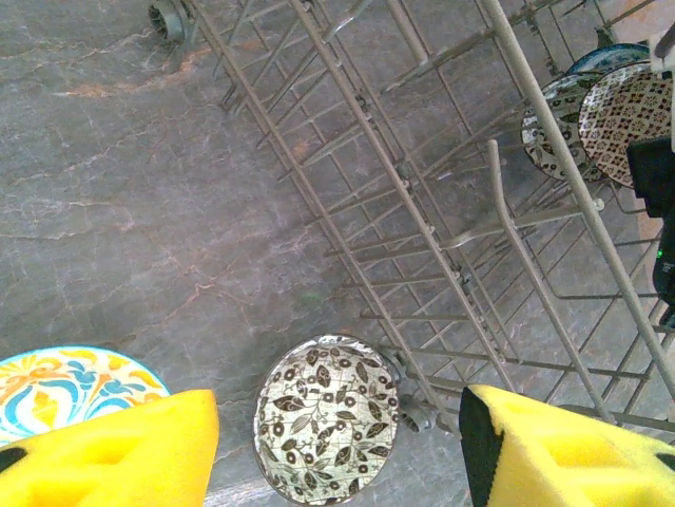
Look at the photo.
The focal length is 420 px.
Q1. I want the one farther from the camera, the spot at pixel (206, 152) or the spot at pixel (456, 481).
1. the spot at pixel (206, 152) 2. the spot at pixel (456, 481)
A1. 2

Q2. How much distance separates the camera from the brown leaf-patterned bowl near (326, 417)?
1. 33.8 cm 2. 15.4 cm
A2. 1

Q3. distance from the brown leaf-patterned bowl near (326, 417) to the spot at pixel (259, 449)?
1. 7.7 cm 2. 4.9 cm 3. 12.2 cm 4. 3.1 cm
A3. 1

Q4. what's the real distance the grey marbled desk near (127, 189) to the spot at pixel (593, 310)
1. 30.1 cm 2. 56.9 cm
A4. 2

Q5. Camera-to-spot at pixel (259, 449) range?
1. 27.4 cm 2. 78.6 cm 3. 46.4 cm
A5. 1

Q6. Estimate how far from the lens the grey marbled desk near (127, 189) is.
1. 18.0 cm 2. 10.8 cm 3. 6.4 cm 4. 30.2 cm
A6. 4

Q7. Of the spot at pixel (593, 310) and the spot at pixel (315, 225), which sits deeper in the scene?
1. the spot at pixel (315, 225) 2. the spot at pixel (593, 310)
A7. 2

Q8. Has the spot at pixel (219, 165) got more than 20 cm of space between it and the camera?
1. Yes 2. No
A8. 1

